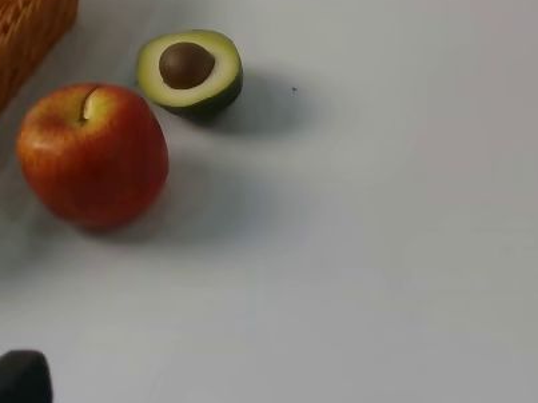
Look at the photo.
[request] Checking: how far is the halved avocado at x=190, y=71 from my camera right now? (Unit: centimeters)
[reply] 49.8 centimeters
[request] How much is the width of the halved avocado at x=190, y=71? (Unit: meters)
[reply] 0.069 meters
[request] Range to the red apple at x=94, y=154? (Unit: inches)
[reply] 16.8 inches
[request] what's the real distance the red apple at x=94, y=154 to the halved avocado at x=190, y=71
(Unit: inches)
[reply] 3.8 inches
